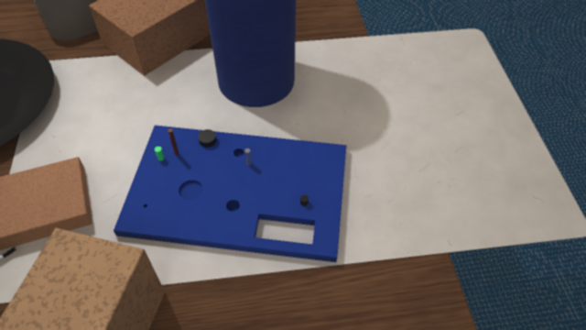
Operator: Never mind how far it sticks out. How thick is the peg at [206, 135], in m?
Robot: 0.019
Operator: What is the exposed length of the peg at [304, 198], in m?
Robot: 0.008
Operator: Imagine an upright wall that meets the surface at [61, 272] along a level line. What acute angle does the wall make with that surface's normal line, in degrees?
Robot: 0
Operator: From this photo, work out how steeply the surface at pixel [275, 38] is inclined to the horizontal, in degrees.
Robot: 90
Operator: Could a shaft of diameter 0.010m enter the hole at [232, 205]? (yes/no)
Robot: yes
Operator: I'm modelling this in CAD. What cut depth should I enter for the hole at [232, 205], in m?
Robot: 0.009
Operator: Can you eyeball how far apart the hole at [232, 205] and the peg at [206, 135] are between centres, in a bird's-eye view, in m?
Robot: 0.091
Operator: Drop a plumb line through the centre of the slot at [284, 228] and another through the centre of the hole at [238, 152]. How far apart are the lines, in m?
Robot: 0.108
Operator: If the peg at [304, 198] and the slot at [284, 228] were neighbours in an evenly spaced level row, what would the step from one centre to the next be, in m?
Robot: 0.036
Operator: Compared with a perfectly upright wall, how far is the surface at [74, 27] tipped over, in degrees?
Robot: 0
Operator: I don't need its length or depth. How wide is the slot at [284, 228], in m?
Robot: 0.027
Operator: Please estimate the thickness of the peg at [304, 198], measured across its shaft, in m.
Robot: 0.008
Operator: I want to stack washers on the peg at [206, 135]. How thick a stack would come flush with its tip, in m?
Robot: 0.009
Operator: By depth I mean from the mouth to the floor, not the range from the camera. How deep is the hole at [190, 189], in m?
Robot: 0.004
